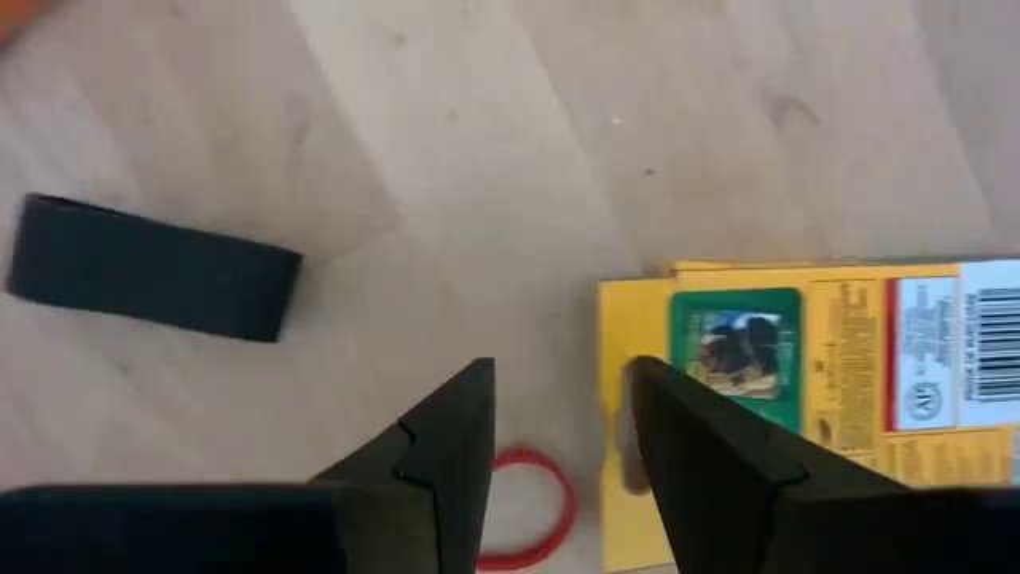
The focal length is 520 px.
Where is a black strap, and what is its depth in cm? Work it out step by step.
Pixel: (112, 262)
Edge pixels: (16, 242), (287, 304)
Apparent size = sqrt((287 - 16)^2 + (304 - 242)^2) = 278 px
Physical size ≈ 5.2 cm
Distance from the camera = focal length * physical size / apparent size = 520 * 5.2 / 278 = 9.7 cm
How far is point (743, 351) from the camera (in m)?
0.120
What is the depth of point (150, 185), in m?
0.114
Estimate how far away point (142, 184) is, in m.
0.114
